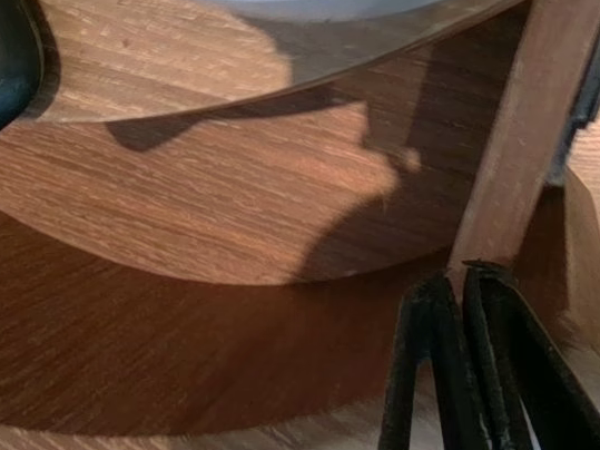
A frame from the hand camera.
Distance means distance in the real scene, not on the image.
[request] Tell me how far it is between the spot at pixel (16, 332) and the spot at pixel (87, 56).
[reply] 96mm
[request] How much distance separates the camera from the spot at pixel (264, 342)?
[reply] 193mm
[request] Find the depth of the spot at pixel (87, 56).
[reply] 145mm
[request] what depth is the spot at pixel (38, 438) at
[reply] 169mm
